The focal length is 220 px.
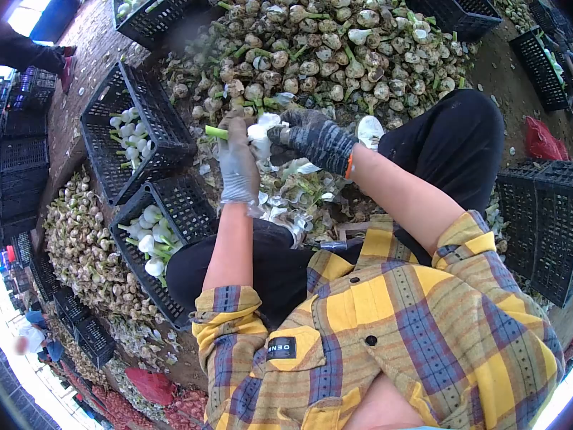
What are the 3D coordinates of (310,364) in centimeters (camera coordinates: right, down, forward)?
(2.5, 15.8, 19.3)

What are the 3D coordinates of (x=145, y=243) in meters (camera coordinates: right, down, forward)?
(-0.435, 0.089, 0.575)

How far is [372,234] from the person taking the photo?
0.36 m

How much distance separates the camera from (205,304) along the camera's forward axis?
275mm

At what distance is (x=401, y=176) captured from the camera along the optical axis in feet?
0.81

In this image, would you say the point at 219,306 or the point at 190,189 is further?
the point at 190,189

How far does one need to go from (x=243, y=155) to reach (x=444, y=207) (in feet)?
0.89

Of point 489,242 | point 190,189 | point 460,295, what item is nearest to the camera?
point 460,295

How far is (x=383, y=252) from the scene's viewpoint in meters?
0.33

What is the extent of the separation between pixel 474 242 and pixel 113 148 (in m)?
1.06

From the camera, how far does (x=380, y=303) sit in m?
0.21

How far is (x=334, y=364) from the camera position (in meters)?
0.19

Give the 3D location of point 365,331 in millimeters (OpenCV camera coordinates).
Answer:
(81, 119, 192)

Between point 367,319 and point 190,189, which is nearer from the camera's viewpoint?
point 367,319

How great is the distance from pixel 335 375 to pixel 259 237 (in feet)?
1.27

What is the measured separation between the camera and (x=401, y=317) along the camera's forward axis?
0.607ft

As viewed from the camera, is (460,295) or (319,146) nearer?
(460,295)

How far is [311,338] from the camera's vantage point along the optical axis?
219 mm

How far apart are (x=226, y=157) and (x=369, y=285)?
0.813ft

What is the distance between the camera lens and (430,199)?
0.768 feet

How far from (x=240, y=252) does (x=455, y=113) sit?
1.309 feet

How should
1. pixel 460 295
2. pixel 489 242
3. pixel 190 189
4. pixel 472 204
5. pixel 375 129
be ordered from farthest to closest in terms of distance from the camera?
pixel 190 189 → pixel 375 129 → pixel 472 204 → pixel 489 242 → pixel 460 295

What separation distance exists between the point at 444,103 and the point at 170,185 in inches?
28.07
